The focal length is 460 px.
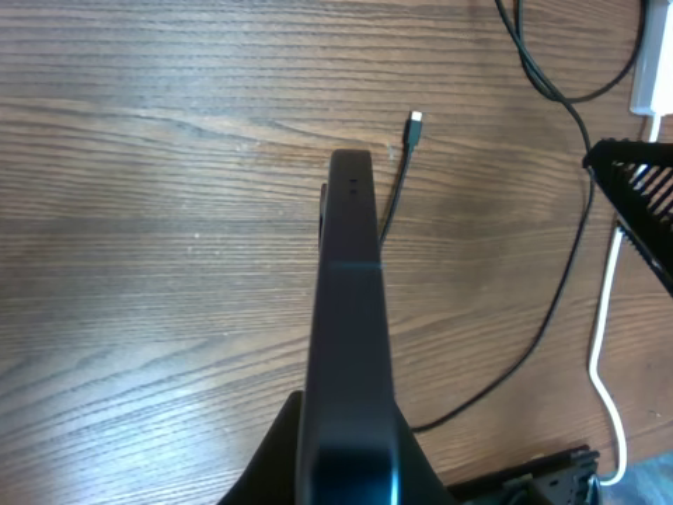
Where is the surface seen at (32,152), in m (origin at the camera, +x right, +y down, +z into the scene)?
(-0.184, -0.061, 0.269)

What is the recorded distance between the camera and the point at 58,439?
310 mm

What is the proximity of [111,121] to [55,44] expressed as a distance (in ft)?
0.168

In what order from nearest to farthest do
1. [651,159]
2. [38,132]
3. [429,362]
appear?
1. [651,159]
2. [38,132]
3. [429,362]

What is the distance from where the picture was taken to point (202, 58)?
301 millimetres

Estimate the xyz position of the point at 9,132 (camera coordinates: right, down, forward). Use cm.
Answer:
(-19.4, -7.1, 26.1)

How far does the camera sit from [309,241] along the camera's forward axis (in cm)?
36.4

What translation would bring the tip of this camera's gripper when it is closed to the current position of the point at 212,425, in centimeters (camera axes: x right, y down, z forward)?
(-9.5, 10.5, 26.5)

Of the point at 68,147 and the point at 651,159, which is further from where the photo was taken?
the point at 68,147

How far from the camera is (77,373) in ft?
1.006

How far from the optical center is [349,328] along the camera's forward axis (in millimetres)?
71

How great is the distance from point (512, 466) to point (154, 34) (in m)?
0.572

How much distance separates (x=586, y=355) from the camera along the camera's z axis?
56.2 cm

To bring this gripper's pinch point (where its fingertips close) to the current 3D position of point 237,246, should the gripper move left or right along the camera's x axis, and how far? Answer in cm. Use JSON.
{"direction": "left", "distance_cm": 7.0}

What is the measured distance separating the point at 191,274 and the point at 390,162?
0.184 m

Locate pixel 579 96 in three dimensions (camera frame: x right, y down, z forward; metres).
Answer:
(0.244, -0.157, 0.463)

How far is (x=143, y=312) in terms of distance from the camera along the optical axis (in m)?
0.318

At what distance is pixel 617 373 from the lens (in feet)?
1.973

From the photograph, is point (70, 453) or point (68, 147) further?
point (70, 453)

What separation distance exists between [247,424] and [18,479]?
0.162m

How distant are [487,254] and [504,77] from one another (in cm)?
16.4

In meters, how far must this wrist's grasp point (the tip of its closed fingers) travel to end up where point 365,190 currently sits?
0.050

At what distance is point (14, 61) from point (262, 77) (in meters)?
0.150

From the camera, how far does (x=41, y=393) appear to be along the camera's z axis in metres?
0.299

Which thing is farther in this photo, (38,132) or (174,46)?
(174,46)

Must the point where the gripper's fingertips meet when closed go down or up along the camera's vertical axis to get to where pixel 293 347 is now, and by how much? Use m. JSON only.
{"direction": "down", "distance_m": 0.045}

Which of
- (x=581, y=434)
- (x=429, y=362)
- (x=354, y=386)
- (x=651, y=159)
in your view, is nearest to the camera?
(x=354, y=386)
